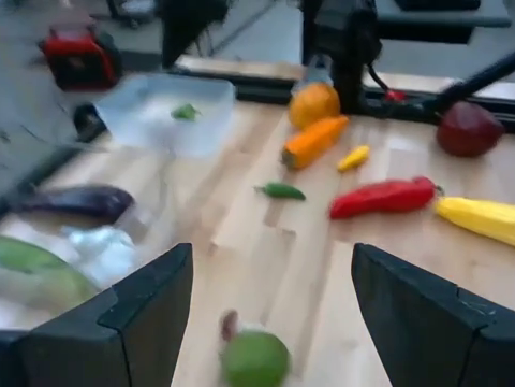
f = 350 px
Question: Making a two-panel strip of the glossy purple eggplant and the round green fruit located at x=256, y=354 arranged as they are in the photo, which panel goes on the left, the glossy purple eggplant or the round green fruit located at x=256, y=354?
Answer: the glossy purple eggplant

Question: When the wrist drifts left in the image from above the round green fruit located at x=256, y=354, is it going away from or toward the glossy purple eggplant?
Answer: toward

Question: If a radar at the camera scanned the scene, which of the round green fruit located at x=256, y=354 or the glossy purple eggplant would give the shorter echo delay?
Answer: the round green fruit

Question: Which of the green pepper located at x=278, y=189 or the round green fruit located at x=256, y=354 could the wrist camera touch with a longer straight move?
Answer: the green pepper

